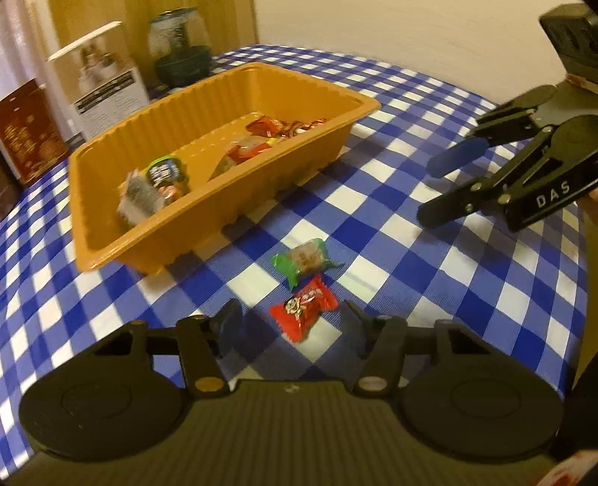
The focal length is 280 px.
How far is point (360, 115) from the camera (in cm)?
21.2
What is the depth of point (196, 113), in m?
0.311
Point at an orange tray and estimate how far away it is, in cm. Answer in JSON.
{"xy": [194, 123], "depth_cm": 31.6}
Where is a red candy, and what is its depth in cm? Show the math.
Location: (295, 316)
Edges: (281, 328), (331, 292)
Size in pixels = sqrt((331 - 281)^2 + (328 - 292)^2) = 62 px
Actual size: about 3.9 cm
Depth = focal length * actual size / size in pixels = 280 * 3.9 / 62 = 17.6 cm
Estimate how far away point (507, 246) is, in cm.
19.0
